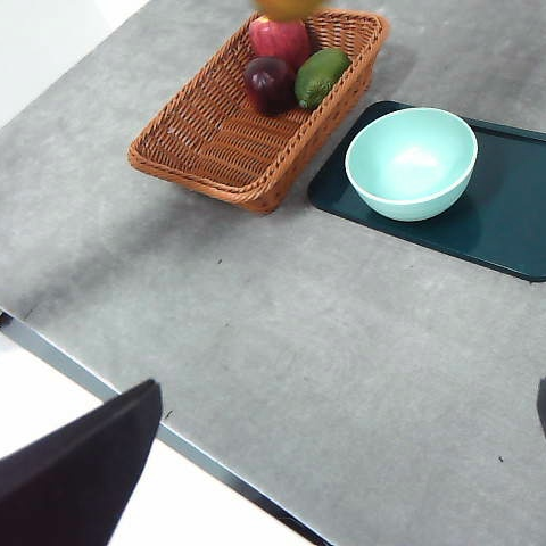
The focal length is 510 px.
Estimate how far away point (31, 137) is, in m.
0.726
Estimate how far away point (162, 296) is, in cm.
51.5
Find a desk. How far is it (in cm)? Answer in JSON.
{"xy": [374, 341], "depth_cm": 43.5}
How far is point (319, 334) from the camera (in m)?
0.450
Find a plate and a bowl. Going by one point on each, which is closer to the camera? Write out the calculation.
Plate: pixel (534, 216), depth ≈ 46.4 cm
Bowl: pixel (412, 162), depth ≈ 51.4 cm
Comparison: 46.4 < 51.4
Answer: plate
